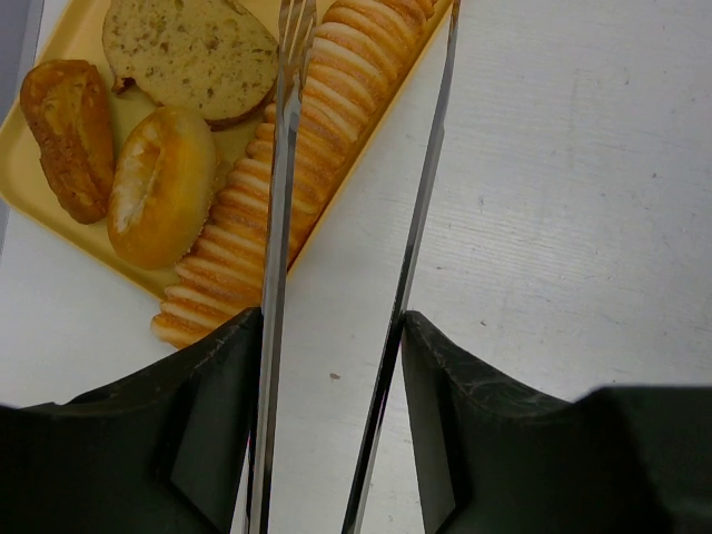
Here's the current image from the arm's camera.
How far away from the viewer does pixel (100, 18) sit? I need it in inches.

11.6 inches

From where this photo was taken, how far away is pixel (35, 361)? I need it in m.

0.311 metres

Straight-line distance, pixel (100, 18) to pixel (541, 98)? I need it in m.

0.301 metres

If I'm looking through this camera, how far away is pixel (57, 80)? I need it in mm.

264 millimetres

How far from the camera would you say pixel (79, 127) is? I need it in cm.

26.6 centimetres

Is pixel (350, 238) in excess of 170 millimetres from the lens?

Yes

